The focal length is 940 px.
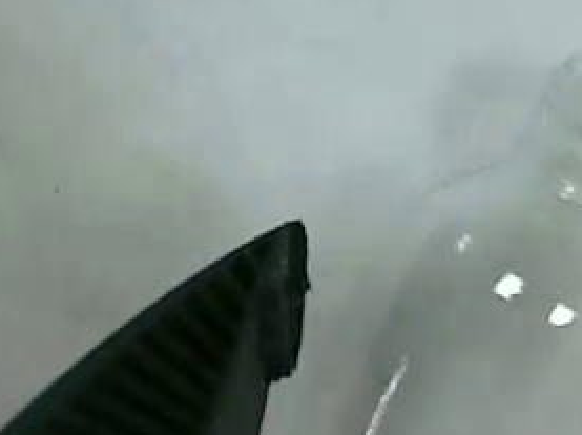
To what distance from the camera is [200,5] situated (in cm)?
15.6

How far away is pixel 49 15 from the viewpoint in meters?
0.164

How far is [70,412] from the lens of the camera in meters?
0.100

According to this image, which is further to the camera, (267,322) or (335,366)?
(335,366)

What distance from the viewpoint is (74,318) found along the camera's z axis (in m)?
0.182

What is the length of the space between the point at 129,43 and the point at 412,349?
71mm

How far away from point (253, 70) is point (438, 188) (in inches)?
1.43

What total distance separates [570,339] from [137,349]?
7.8 centimetres

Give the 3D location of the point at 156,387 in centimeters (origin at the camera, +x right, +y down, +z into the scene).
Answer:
(-1.4, 1.8, 10.6)

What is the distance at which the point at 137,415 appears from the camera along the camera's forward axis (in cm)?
10.2

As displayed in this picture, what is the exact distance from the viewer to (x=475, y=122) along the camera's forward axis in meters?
0.148

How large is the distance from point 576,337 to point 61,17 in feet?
0.334

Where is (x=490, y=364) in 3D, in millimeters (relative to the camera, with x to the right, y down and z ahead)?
(34, 25, 160)

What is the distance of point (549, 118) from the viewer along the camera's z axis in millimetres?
145

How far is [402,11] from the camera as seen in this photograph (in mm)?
146

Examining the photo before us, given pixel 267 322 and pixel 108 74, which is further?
pixel 108 74
